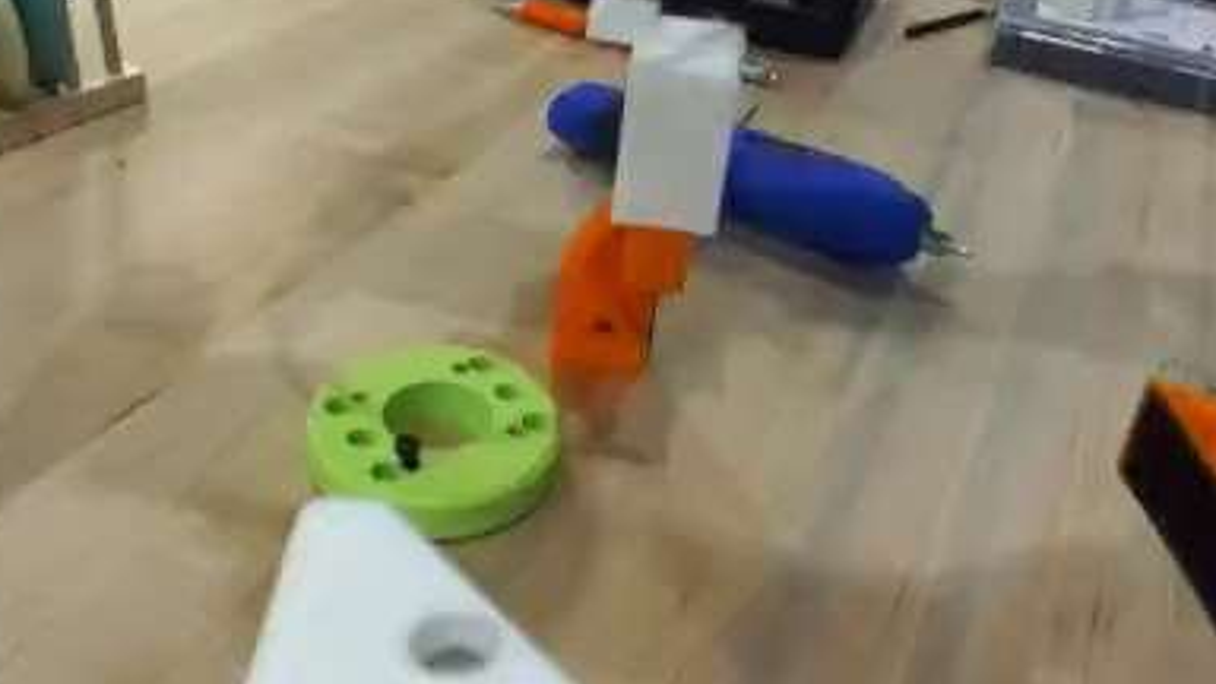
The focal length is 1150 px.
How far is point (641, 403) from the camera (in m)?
0.455
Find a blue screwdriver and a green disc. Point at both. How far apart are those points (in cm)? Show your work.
Blue screwdriver: pixel (818, 201), depth ≈ 53.8 cm
Green disc: pixel (432, 419), depth ≈ 41.9 cm
Offset across the image ≈ 18.9 cm
Depth offset = 53.8 - 41.9 = 11.9 cm
Total distance = sqrt(offset across the image^2 + depth offset^2) = sqrt(18.9^2 + 11.9^2) = 22.3 cm
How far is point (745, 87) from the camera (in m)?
0.722
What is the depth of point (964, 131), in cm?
70.6
